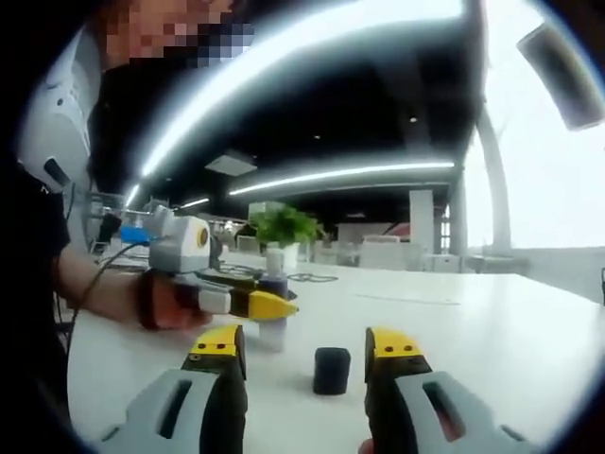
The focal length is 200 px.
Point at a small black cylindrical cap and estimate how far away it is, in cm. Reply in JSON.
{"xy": [333, 361], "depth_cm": 13.6}
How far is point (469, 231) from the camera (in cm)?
296.7
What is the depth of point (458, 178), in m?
3.671
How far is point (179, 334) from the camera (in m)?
0.195
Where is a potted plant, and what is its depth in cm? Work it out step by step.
Location: (285, 227)
Endpoints: (268, 246), (301, 212)
Size in the image = √((301 − 268)² + (246 − 212)²) = 47 px
Physical size ≈ 23.4 cm
Depth = focal length × physical size / size in the image = 200 × 23.4 / 47 = 99.6 cm
